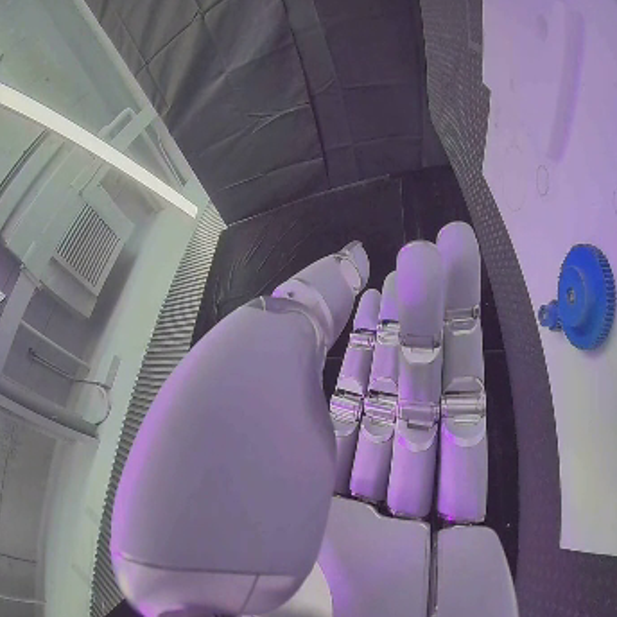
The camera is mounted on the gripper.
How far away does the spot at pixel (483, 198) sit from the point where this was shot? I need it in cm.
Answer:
Looks like 30.5 cm.
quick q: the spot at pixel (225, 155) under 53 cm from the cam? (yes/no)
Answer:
No
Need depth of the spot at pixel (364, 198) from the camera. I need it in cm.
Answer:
Approximately 111.0 cm.
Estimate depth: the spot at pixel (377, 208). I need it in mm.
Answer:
Its depth is about 1053 mm.
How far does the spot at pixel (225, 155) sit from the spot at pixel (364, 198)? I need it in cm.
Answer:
Looks like 72.4 cm.
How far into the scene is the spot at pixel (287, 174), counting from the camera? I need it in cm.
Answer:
About 120.6 cm from the camera.
